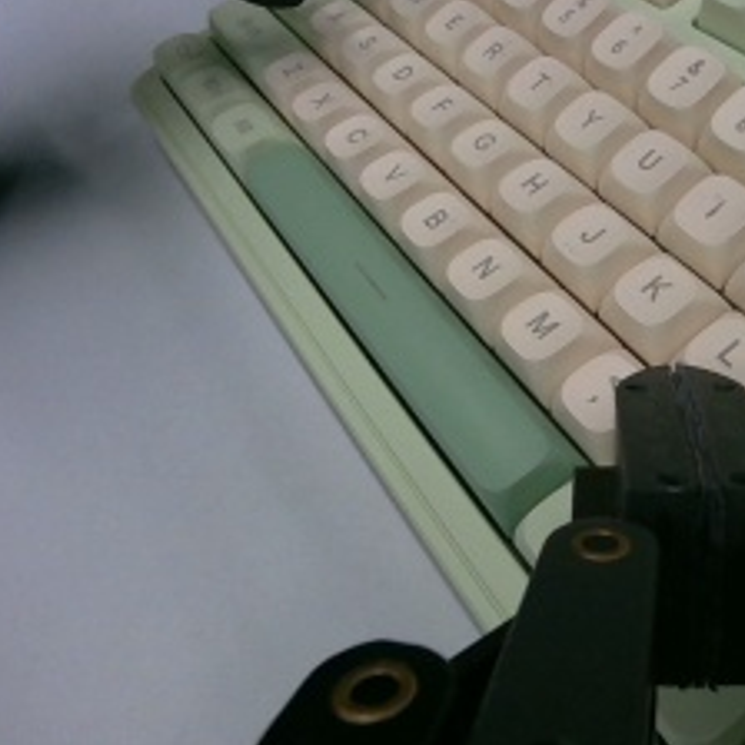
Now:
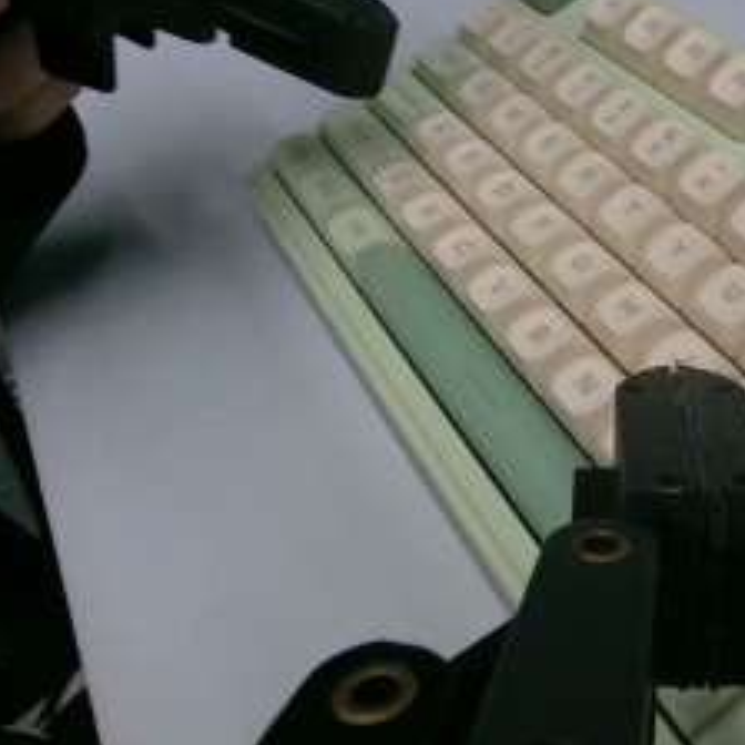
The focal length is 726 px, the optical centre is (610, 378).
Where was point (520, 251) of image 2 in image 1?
[420, 139]
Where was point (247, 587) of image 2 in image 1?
[134, 524]
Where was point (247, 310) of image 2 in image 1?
[142, 236]
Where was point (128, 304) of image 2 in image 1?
[14, 238]
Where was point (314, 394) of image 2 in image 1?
[211, 317]
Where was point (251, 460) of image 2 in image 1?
[141, 391]
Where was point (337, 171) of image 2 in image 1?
[226, 72]
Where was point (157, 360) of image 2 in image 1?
[44, 294]
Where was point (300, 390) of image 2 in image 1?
[197, 315]
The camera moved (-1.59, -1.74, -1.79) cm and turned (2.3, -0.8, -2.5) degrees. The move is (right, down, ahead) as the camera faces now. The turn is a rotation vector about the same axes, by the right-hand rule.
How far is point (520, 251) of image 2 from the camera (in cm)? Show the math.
Same point in image 1: (420, 139)
Lens distortion: small
Without the rotation = (420, 139) rotated by (-2.3, 0.8, 2.5) degrees = (443, 164)
Disparity in y = 164 - 251 = -87 px
Pixels from centre = 164 - 378 = -214 px
Depth = (focal length × move down - pixels from centre × move ahead) / disparity = (726 × (-1.74) - (-214) × (-1.79)) / (-87) = (-1263.24 - 383.06) / (-87) = -1646.3 / (-87) = 18.9 cm
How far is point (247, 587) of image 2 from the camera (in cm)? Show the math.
Same point in image 1: (134, 524)
Lens distortion: small
Without the rotation = (134, 524) rotated by (-2.3, 0.8, 2.5) degrees = (138, 532)
Disparity in x = 138 - 247 = -109 px
Pixels from centre = 138 - 610 = -472 px
Depth = (focal length × move right - pixels from centre × move ahead) / disparity = (726 × (-1.59) - (-472) × (-1.79)) / (-109) = (-1154.34 - 844.88) / (-109) = -1999.22 / (-109) = 18.3 cm
